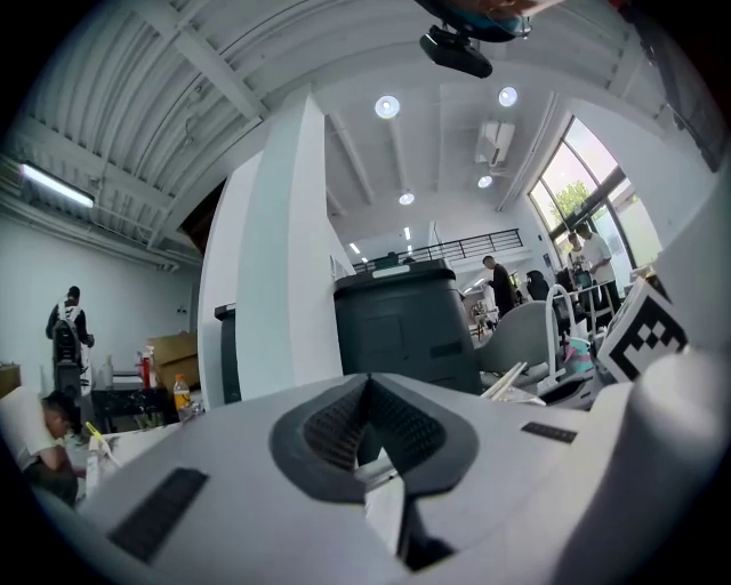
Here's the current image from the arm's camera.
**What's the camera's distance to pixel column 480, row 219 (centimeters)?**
561.6 centimeters.

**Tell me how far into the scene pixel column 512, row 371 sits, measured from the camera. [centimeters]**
22.9 centimeters.

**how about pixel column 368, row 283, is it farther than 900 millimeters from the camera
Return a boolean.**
False

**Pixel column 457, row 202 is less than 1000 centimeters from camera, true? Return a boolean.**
True

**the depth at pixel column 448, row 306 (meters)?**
0.593 meters.

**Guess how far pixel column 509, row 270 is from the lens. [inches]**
224.2 inches.

